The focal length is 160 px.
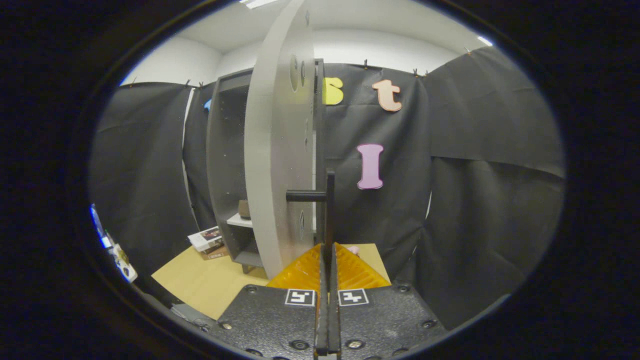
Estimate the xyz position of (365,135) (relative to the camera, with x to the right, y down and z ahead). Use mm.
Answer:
(229, -327, 861)

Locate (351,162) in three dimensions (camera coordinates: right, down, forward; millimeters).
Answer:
(153, -156, 900)

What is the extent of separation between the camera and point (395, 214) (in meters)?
0.977

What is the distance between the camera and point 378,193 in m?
0.948

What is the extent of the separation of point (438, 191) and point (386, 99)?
2.282 feet

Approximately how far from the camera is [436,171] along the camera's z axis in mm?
812

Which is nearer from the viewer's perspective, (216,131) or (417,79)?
(216,131)

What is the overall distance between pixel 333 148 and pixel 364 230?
0.624 metres

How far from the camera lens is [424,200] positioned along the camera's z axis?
92.6 cm

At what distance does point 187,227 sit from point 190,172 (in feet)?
1.553

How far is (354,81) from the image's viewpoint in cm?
77.2

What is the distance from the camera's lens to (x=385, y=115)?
82.3 centimetres

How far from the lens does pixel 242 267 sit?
1.839 feet

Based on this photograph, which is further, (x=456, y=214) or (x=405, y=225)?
(x=405, y=225)

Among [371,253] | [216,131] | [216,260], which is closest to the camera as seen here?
[216,131]

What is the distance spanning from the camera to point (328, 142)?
2.852 feet

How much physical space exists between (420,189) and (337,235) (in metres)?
0.635

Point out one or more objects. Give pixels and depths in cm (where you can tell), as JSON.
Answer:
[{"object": "shoe cabinet door", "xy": [278, 150]}, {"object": "pale shelf", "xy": [239, 220], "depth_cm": 50.9}, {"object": "tan worktop", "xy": [209, 280], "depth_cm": 45.8}]
